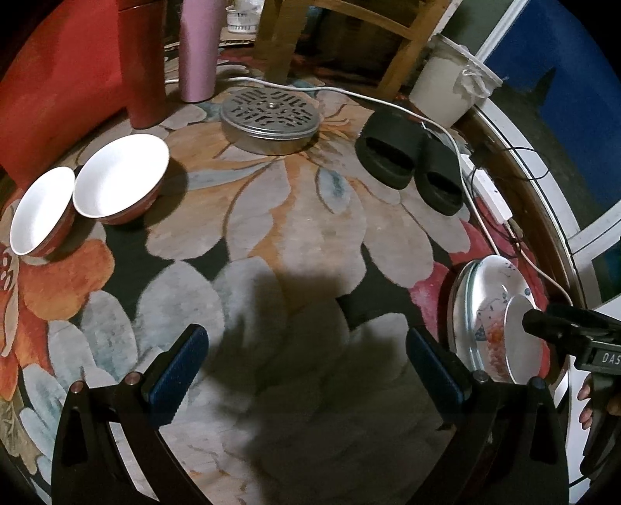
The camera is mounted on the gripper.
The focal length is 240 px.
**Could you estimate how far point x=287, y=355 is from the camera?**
Roughly 7.5 in.

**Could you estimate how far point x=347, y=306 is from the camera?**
Roughly 8.8 in.

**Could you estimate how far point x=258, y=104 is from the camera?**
Roughly 10.8 in.

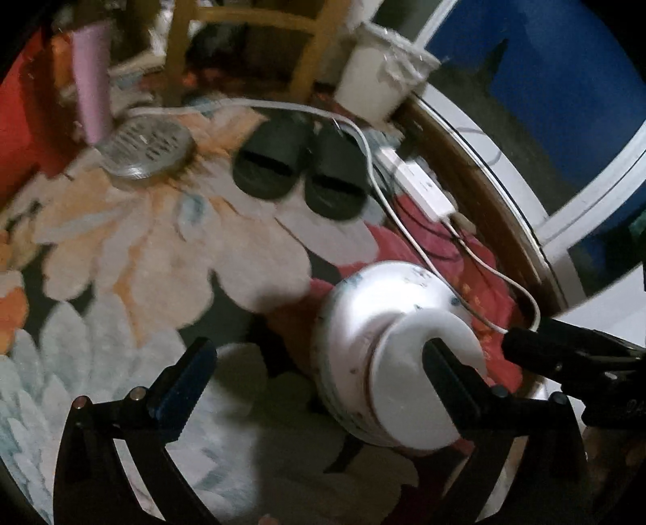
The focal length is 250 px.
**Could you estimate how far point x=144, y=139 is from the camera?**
Roughly 9.6 in.

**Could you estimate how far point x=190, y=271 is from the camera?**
Roughly 9.2 in.

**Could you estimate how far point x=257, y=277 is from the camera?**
Roughly 10.2 in.

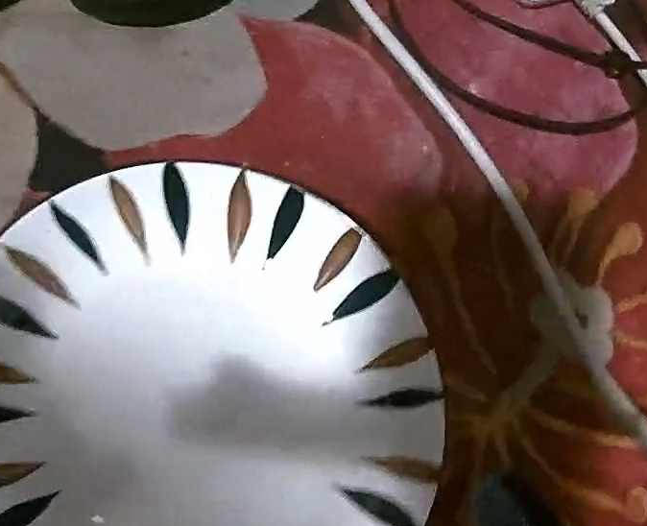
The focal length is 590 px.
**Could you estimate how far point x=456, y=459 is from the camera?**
Roughly 9.0 in.

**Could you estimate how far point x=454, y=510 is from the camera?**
Roughly 8.9 in.

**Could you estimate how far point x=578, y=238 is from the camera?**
Roughly 10.4 in.

